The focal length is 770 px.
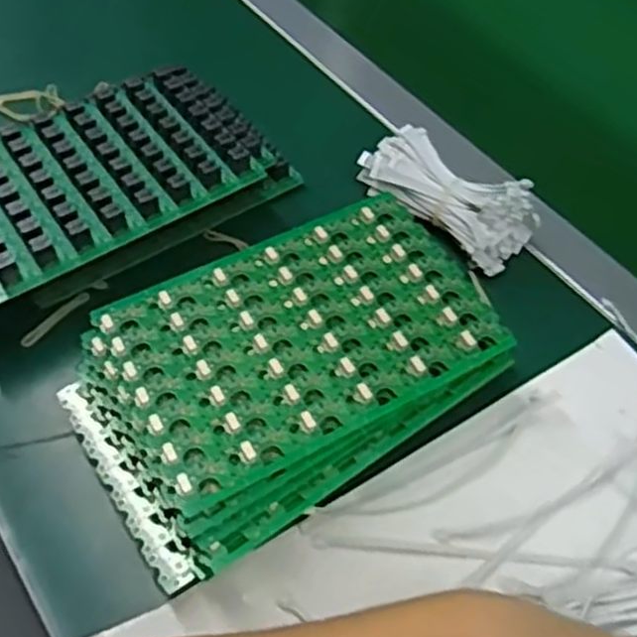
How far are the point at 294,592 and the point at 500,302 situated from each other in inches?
8.46

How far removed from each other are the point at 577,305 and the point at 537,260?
0.039 m

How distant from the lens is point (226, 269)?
41.5 cm

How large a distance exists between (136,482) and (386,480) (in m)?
0.127

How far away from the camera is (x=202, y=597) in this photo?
1.229 feet

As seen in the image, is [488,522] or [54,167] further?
[54,167]

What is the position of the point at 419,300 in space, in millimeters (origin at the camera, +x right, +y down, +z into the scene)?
(53, -10, 409)

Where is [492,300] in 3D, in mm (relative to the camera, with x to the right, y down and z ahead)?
(109, -12, 484)

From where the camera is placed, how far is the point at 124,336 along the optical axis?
0.391m

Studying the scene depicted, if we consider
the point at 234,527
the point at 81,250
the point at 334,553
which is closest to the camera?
the point at 234,527

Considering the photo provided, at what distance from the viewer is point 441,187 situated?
1.607ft

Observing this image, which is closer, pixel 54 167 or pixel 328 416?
pixel 328 416

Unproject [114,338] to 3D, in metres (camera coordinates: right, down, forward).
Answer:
(-0.101, 0.009, 0.388)

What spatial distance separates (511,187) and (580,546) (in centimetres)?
20.8

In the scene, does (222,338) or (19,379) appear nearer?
(222,338)

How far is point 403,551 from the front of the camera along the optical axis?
39.4cm

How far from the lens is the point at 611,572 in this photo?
0.386 metres

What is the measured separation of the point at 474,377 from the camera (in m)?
0.406

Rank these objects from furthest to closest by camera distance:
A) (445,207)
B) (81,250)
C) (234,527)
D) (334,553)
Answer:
(445,207), (81,250), (334,553), (234,527)

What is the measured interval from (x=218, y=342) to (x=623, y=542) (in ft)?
0.739

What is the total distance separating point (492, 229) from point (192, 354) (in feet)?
0.671

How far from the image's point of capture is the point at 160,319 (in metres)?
0.400

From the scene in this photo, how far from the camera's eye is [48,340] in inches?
18.05
